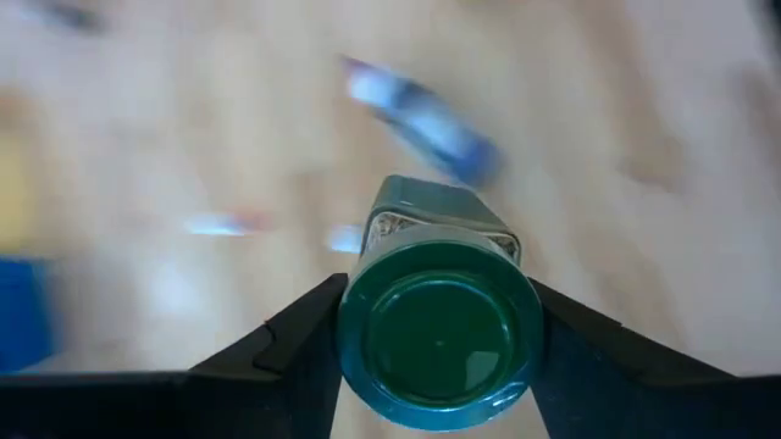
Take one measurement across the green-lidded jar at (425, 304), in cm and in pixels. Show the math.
Physical size ~ 4.1 cm
Endpoints: (350, 280), (540, 341)
Apparent size = sqrt((540 - 350)**2 + (341 - 280)**2) = 200 px
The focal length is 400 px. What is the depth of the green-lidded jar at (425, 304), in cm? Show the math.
Distance = focal length * physical size / apparent size = 400 * 4.1 / 200 = 8.2 cm
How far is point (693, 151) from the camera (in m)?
0.239
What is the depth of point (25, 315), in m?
0.346
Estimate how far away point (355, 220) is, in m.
0.296
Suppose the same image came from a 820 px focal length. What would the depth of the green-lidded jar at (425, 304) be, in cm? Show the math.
Distance = focal length * physical size / apparent size = 820 * 4.1 / 200 = 16.8 cm
